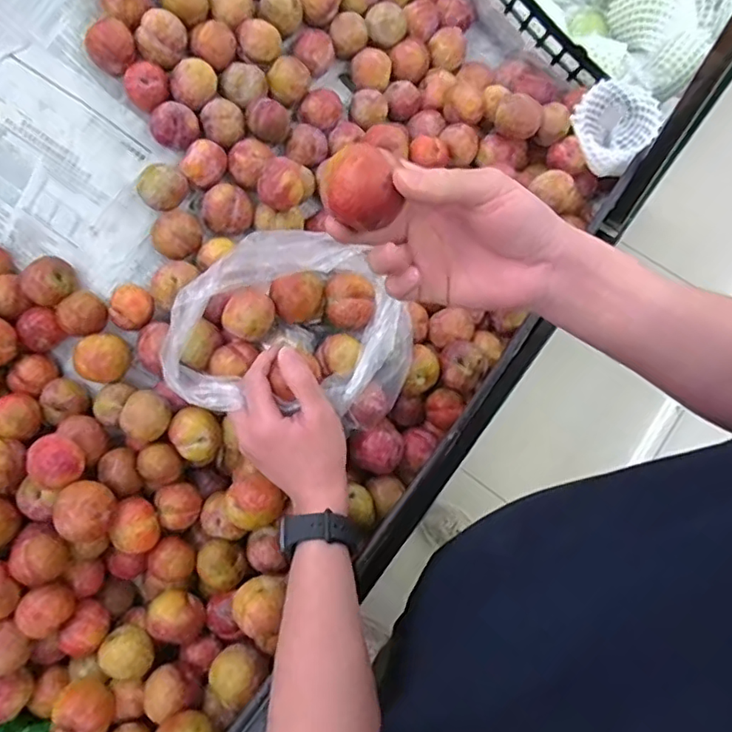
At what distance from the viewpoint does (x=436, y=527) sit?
54.13 inches

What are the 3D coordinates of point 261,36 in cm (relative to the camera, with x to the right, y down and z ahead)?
(-10.3, -32.4, 58.4)

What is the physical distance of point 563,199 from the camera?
23.35 inches

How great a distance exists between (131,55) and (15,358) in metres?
0.299

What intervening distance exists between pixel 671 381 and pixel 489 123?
382 mm

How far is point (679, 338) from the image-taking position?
14.73 inches

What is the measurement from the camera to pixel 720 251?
1.730 metres

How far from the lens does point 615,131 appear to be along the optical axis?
64.1 cm

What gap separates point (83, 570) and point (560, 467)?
1.226 m

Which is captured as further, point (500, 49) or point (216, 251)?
point (500, 49)

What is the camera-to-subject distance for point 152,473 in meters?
0.503

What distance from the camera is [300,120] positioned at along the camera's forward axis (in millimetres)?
625

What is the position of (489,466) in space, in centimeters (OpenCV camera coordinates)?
(30.7, 25.2, 148.0)

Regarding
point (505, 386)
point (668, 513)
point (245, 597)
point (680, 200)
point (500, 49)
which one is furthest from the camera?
point (680, 200)

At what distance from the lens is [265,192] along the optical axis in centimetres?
55.9

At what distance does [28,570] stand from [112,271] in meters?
0.274

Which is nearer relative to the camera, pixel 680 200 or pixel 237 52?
pixel 237 52

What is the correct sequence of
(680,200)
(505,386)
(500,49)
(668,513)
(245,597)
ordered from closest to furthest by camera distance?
(668,513)
(245,597)
(505,386)
(500,49)
(680,200)

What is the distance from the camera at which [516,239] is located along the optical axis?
0.346 metres

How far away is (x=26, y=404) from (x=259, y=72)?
15.02 inches

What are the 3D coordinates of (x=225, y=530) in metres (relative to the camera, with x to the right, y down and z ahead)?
(-0.124, 0.145, 0.522)

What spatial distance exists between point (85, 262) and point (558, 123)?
19.77 inches

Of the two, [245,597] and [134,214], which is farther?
[134,214]
